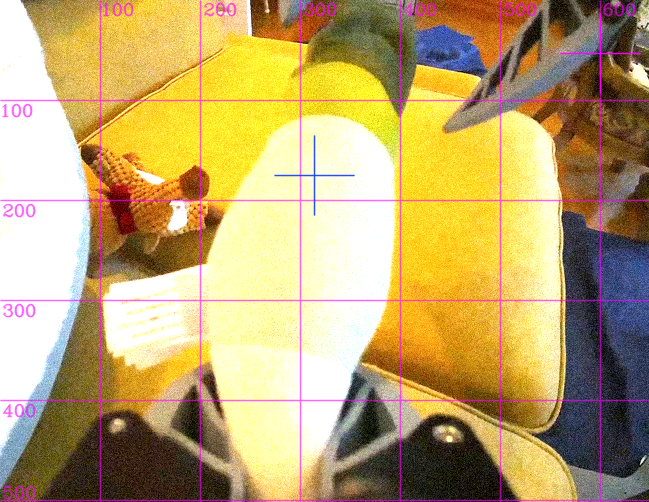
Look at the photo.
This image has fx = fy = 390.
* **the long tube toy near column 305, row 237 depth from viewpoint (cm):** 8
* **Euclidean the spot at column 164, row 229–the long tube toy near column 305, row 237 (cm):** 32
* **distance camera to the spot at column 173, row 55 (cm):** 67
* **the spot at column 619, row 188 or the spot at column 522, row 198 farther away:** spot at column 619, row 188
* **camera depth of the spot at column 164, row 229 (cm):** 37
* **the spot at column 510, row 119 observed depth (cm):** 65
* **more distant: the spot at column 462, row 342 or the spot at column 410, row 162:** spot at column 410, row 162
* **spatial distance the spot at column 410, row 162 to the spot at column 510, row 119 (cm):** 26
